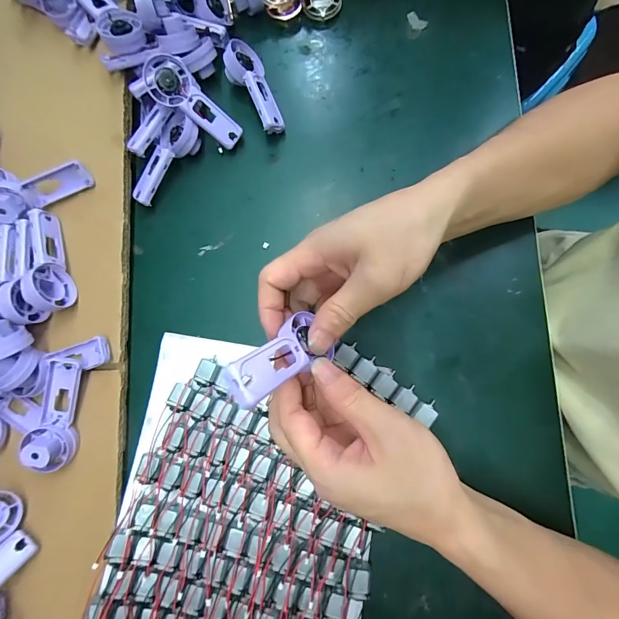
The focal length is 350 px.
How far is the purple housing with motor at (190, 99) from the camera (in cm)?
32.8
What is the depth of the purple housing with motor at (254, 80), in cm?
34.3
